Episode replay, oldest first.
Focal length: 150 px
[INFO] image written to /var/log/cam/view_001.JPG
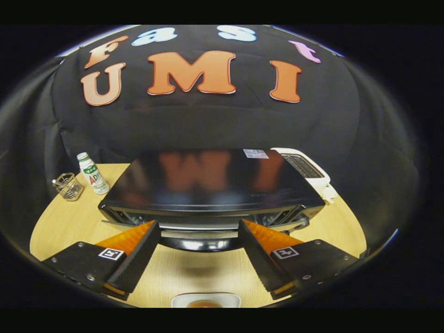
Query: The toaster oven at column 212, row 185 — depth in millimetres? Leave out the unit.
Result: 247
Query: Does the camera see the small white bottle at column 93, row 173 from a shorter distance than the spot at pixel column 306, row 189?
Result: No.
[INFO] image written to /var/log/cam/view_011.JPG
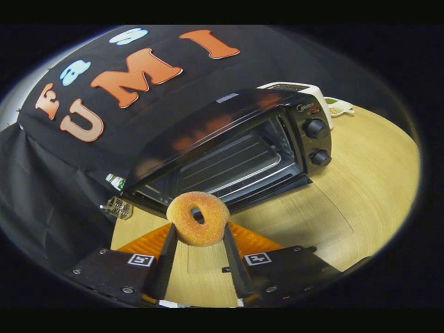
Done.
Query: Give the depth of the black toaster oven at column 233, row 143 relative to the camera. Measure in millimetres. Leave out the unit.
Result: 397
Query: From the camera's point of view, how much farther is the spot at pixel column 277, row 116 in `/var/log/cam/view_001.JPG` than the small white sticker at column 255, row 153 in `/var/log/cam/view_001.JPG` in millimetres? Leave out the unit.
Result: 313
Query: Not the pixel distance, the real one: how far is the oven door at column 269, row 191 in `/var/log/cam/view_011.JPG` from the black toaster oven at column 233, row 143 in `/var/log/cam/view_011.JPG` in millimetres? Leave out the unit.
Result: 183
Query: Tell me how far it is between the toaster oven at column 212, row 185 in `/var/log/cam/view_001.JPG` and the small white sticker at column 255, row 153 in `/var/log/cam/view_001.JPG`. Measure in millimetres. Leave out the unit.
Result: 176
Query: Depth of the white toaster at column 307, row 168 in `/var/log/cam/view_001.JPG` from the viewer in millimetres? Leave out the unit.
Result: 434
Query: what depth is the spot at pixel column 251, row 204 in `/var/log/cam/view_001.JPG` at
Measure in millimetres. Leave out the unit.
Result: 213
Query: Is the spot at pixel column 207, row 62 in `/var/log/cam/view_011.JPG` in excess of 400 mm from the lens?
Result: Yes.
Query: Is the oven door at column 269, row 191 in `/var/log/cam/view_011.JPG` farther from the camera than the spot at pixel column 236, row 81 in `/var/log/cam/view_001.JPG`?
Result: No.
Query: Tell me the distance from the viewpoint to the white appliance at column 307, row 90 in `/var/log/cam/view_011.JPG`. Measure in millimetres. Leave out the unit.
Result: 279
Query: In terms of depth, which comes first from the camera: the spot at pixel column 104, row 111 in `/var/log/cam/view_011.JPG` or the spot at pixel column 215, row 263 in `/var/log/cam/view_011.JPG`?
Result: spot at pixel column 215, row 263 in `/var/log/cam/view_011.JPG`
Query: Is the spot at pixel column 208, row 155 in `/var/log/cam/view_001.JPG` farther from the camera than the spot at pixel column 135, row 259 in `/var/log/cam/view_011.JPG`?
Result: Yes.
